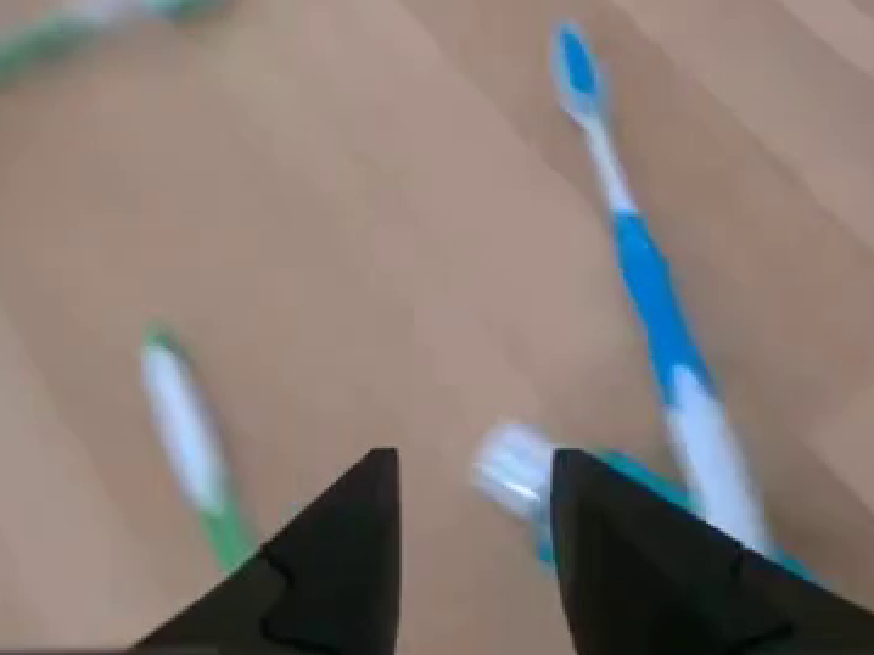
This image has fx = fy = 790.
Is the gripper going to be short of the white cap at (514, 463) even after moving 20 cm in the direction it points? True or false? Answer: False
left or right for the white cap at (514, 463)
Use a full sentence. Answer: In this image, the white cap at (514, 463) sits on the gripper's right.
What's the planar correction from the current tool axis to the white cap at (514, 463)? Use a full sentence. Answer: In gripper coordinates, pointing the fingers straight at the white cap at (514, 463) calls for a shift of 2.0 cm to the right and 5.9 cm down.
